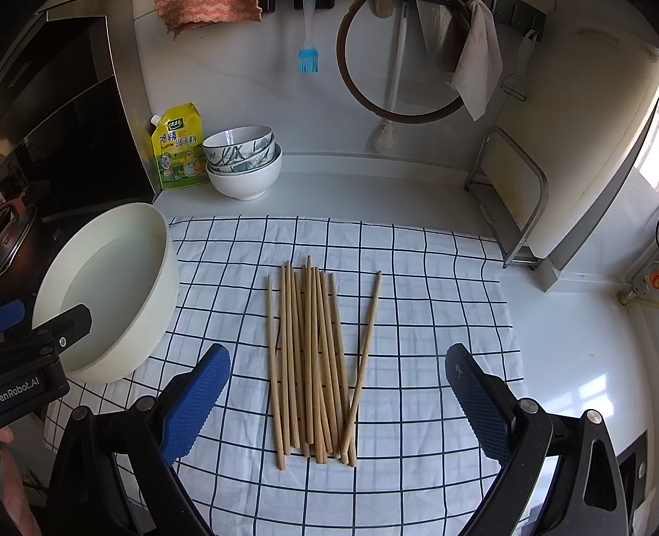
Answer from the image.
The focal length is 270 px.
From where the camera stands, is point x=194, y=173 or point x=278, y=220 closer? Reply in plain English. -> Point x=278, y=220 is closer to the camera.
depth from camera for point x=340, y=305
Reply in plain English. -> Close to 0.332 meters.
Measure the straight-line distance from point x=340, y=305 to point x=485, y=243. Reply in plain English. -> Straight line: 0.245 meters.
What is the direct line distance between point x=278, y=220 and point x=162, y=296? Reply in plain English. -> Around 0.203 meters.
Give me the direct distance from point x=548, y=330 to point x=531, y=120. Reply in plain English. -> About 0.328 meters.
